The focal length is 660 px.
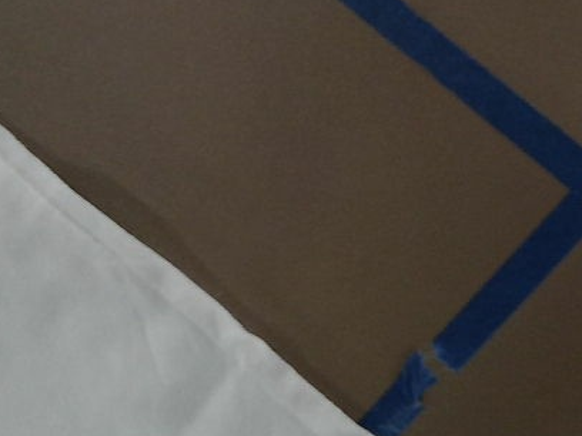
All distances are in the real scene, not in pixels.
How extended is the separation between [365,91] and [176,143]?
5.4 cm

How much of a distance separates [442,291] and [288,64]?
73mm

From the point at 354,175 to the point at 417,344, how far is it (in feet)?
0.155

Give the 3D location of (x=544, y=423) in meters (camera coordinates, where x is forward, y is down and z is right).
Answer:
(0.171, 0.052, 0.064)

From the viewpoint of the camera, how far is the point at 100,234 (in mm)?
185

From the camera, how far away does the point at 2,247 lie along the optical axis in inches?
7.49

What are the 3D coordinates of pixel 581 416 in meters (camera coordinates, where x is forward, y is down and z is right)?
(0.169, 0.050, 0.073)

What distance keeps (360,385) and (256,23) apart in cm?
10.1

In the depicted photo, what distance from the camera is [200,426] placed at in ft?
0.602

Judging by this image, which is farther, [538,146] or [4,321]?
[4,321]

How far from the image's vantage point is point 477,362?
172mm

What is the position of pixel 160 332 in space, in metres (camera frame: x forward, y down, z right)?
(0.184, 0.032, -0.036)

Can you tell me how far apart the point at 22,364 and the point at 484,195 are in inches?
5.41

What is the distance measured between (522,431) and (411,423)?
0.028 m

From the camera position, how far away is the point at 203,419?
7.21 inches

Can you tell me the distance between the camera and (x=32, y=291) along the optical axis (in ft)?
0.622

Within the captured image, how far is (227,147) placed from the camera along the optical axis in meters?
0.180

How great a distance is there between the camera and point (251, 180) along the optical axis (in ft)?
0.589

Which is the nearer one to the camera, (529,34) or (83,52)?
(529,34)

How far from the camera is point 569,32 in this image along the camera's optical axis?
0.537ft
